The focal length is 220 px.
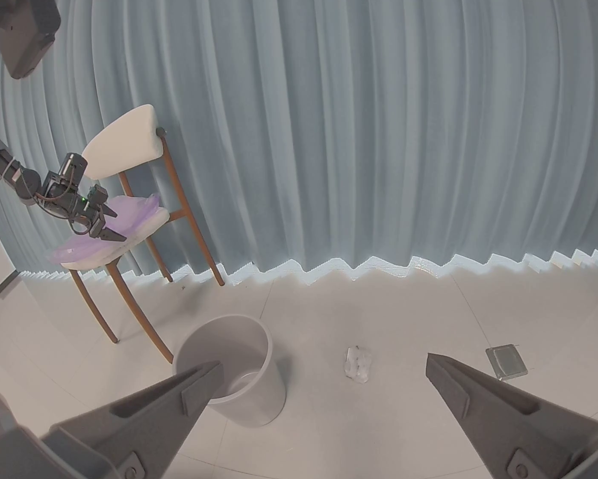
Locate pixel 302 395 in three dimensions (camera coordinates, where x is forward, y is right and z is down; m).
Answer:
(0.522, 0.001, 0.424)

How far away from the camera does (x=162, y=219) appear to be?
0.701 metres

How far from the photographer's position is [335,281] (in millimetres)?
943

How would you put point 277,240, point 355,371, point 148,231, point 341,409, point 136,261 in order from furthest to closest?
point 136,261
point 277,240
point 148,231
point 355,371
point 341,409

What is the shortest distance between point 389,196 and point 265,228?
1.700ft

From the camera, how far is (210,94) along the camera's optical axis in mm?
744

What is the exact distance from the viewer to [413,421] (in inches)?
15.39

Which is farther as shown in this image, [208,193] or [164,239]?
[164,239]

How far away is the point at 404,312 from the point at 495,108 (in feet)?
2.705

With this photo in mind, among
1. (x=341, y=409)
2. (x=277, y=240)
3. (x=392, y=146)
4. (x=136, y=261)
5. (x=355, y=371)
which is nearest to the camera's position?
(x=341, y=409)

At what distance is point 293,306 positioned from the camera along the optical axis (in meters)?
0.846

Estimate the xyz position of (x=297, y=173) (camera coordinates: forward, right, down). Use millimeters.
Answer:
(759, -8, -227)

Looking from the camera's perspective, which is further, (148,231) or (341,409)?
(148,231)

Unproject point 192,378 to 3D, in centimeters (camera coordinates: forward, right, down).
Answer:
(7.4, -4.4, 5.3)

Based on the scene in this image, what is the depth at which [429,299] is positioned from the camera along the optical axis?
741mm

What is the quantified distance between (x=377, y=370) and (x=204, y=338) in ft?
1.580

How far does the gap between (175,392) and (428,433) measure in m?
0.607

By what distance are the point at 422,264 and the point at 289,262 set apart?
641 mm

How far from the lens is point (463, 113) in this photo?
568 mm

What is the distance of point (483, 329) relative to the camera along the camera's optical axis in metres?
0.559

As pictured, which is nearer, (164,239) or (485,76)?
(485,76)

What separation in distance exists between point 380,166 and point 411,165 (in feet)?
0.407

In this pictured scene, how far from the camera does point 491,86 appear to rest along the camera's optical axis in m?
0.512
